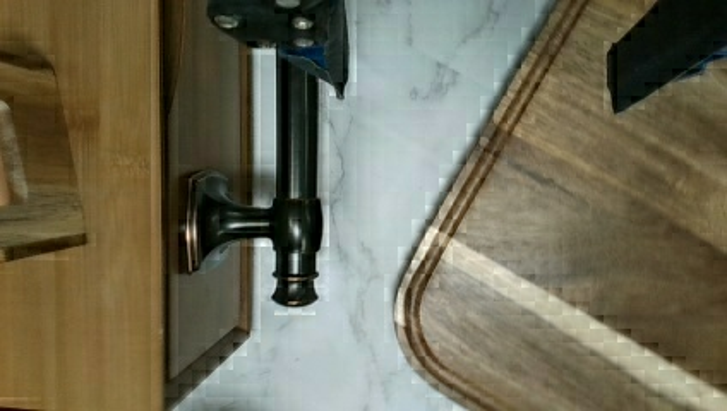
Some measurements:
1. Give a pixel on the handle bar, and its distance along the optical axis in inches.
(x=295, y=146), 10.4 in
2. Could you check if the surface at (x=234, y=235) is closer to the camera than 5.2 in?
no
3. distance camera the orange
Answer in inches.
No orange in view, so I can't say.
